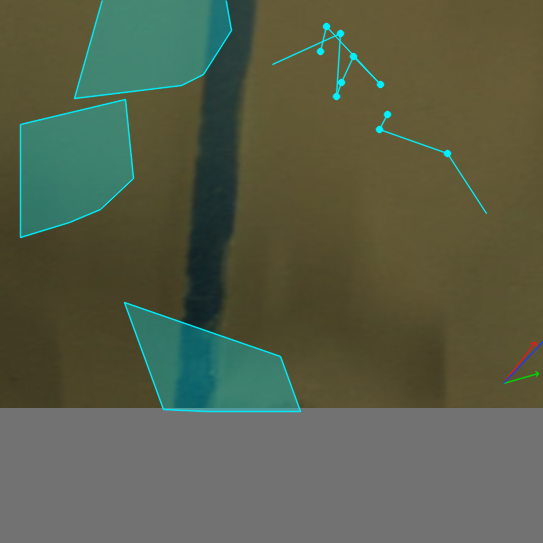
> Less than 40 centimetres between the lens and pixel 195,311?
Yes.
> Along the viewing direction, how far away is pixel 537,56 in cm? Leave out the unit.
15.2
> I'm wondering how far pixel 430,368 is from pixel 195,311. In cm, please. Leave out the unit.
5.7
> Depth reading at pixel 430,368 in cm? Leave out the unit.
16.3
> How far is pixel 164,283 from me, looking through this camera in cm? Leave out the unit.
16.0
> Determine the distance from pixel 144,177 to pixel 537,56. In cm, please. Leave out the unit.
9.3
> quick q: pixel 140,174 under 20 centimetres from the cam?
Yes.
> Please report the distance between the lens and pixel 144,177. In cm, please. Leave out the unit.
15.6
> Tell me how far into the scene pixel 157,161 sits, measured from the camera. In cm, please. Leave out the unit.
15.6
